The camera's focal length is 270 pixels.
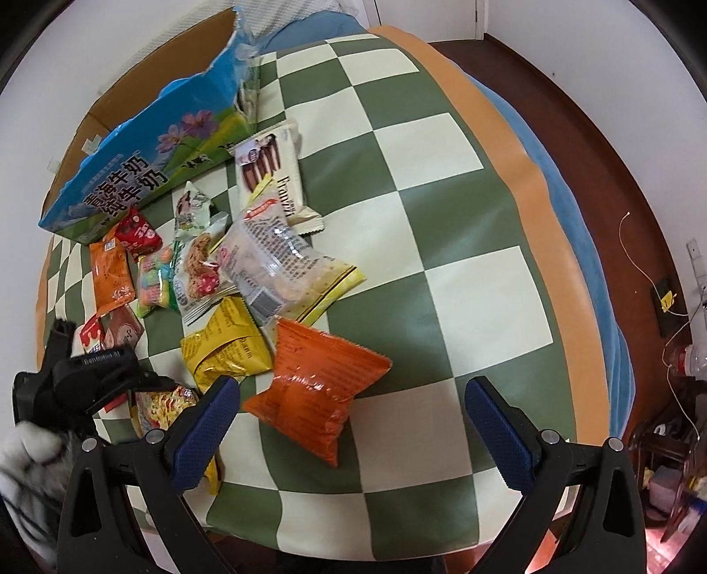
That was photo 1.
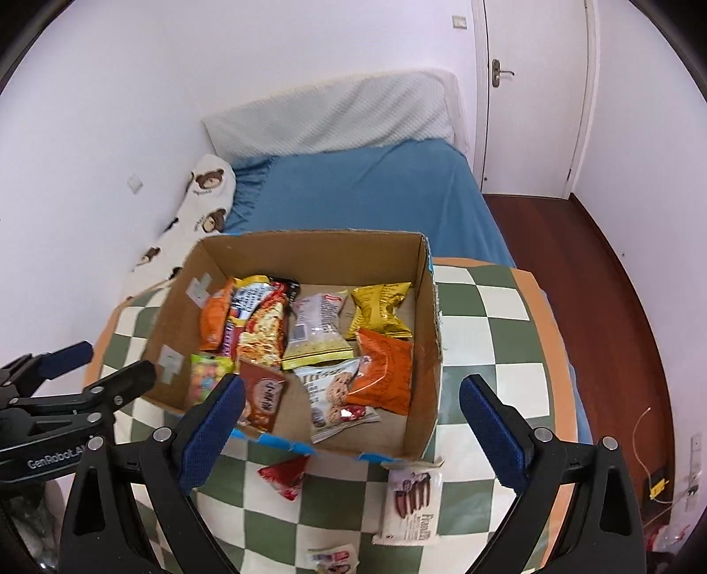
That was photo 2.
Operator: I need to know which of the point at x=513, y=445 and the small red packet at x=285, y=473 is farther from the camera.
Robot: small red packet at x=285, y=473
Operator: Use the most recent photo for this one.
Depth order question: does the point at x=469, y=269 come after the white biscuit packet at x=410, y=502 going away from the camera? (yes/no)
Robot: Yes.
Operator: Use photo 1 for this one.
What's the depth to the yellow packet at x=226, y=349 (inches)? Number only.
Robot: 7.5
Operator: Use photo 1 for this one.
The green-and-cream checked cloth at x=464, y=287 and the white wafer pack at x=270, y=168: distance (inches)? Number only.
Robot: 7.3
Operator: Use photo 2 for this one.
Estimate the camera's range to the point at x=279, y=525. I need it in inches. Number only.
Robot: 9.6
